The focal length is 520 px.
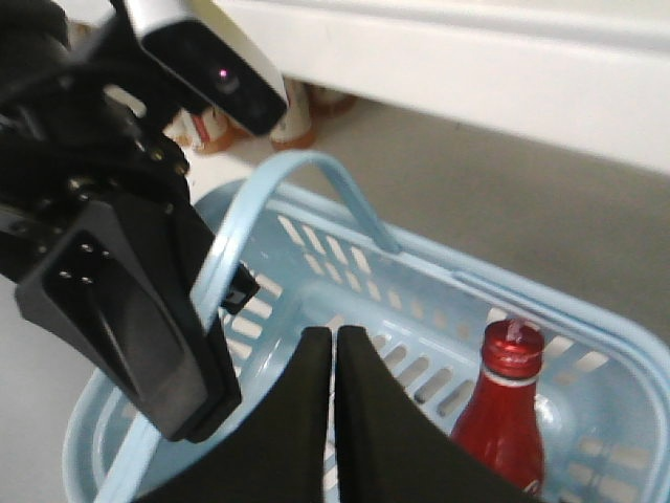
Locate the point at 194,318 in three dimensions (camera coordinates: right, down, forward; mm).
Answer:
(-43, 25, 159)

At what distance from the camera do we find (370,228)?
257 millimetres

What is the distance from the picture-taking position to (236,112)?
0.712 ft

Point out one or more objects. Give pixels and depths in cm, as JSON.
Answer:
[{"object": "coke", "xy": [505, 419], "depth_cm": 25.4}]

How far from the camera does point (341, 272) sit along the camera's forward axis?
377mm

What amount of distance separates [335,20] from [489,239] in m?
0.371

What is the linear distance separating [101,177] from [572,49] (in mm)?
159

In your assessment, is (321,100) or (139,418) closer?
(139,418)

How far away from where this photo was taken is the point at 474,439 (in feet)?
0.872

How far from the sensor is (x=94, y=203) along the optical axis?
164 mm

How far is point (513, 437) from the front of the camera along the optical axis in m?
0.255

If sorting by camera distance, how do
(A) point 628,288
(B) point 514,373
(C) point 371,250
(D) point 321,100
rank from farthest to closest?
(D) point 321,100
(A) point 628,288
(C) point 371,250
(B) point 514,373

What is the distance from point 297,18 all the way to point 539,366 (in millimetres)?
197

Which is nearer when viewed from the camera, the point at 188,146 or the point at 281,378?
the point at 281,378

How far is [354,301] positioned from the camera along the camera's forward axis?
411 mm

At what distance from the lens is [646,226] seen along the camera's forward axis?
1.658 ft

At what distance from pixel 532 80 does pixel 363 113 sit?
641 mm

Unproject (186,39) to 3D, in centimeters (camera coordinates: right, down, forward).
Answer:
(-5.2, -6.9, 18.2)
